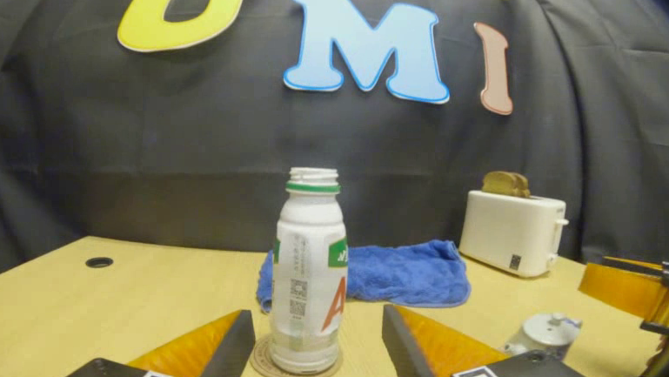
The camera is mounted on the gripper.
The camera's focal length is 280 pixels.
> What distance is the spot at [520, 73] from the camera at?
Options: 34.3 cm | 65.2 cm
65.2 cm
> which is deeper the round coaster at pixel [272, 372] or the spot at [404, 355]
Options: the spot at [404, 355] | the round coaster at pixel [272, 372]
the round coaster at pixel [272, 372]
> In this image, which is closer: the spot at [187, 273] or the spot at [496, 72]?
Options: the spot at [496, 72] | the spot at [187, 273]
the spot at [187, 273]
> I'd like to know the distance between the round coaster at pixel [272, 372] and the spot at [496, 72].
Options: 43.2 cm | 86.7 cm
86.7 cm
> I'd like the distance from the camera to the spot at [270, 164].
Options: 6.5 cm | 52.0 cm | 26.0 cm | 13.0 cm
52.0 cm
